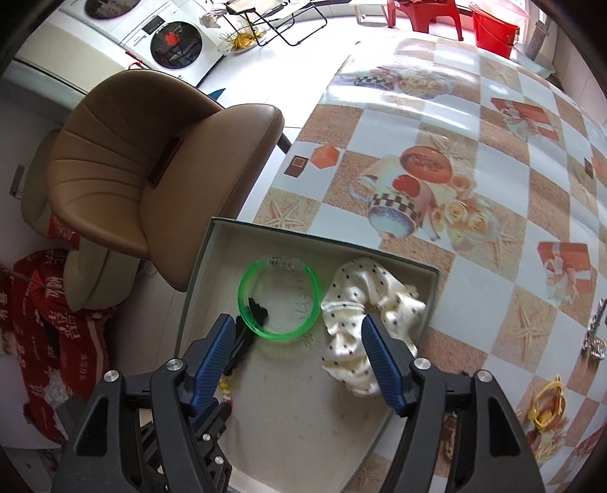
camera-to-surface at <224, 247> distance (mm) ... 243
camera-to-surface at <129, 306> distance (mm) ... 1256
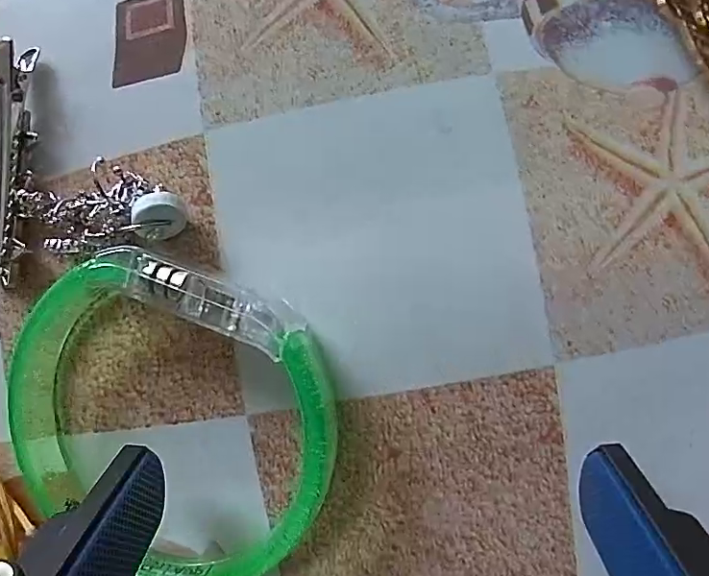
camera-to-surface at <468, 228> distance (mm) ... 121
camera-to-surface at <532, 277> distance (mm) ... 119
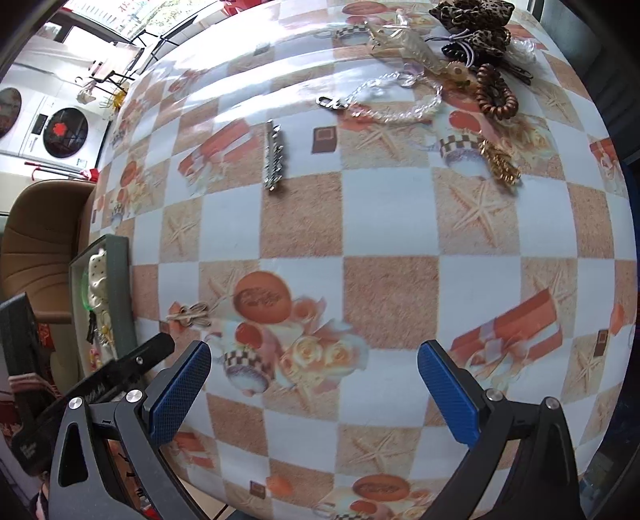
camera-to-surface at <431, 432> distance (mm) ... 144
camera-to-surface at <507, 396> distance (mm) ... 126
